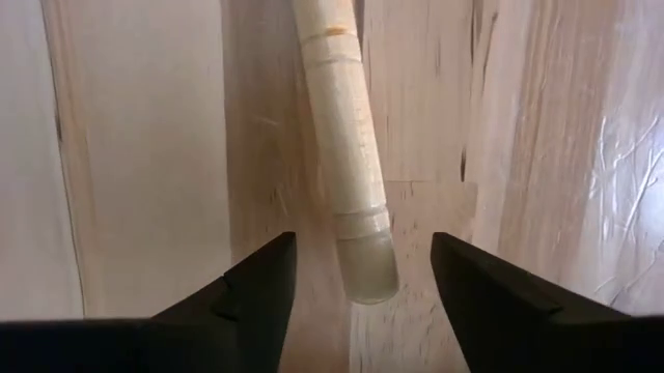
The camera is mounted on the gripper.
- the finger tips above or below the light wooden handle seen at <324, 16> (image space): below
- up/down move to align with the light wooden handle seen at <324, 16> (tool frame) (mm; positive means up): 68
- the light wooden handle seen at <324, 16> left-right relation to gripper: left
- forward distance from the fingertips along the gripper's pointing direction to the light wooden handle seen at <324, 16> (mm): 8
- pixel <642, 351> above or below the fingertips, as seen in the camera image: below
